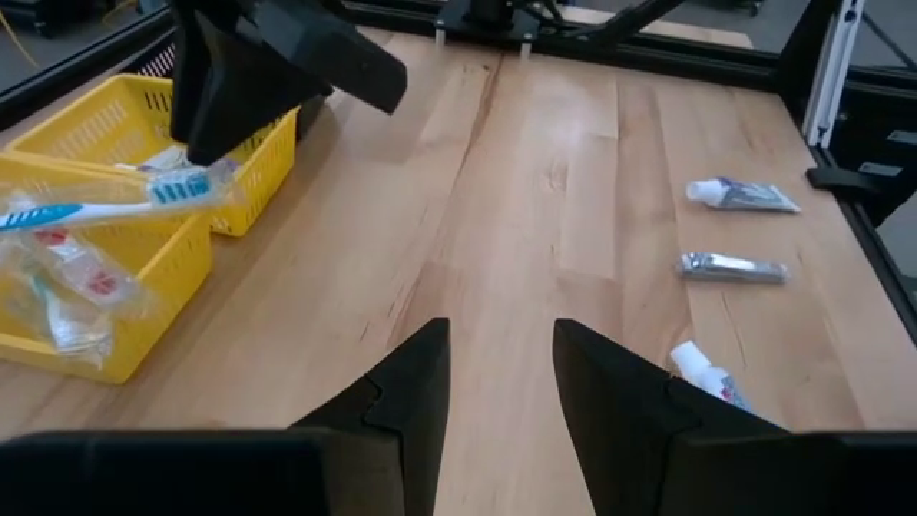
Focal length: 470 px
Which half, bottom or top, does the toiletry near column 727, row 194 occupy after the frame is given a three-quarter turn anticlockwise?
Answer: bottom
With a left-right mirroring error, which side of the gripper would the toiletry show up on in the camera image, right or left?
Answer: left
